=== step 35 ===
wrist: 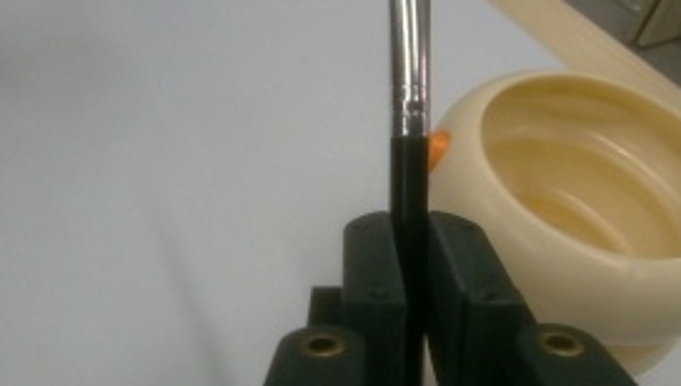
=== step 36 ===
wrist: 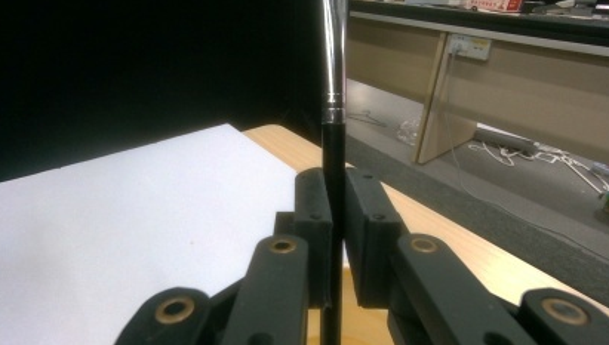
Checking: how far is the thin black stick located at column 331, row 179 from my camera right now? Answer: Estimated at 9.5cm.
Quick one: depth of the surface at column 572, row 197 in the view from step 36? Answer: Roughly 159.3cm.
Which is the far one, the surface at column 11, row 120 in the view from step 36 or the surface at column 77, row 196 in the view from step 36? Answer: The surface at column 11, row 120 in the view from step 36, I'd say.
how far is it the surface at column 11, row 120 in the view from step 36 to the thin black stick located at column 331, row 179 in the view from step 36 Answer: I get 65.0cm.
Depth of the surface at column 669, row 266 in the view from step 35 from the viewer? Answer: The depth is 13.9cm.
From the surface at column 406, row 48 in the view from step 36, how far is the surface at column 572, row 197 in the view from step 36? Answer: Approximately 111.3cm.
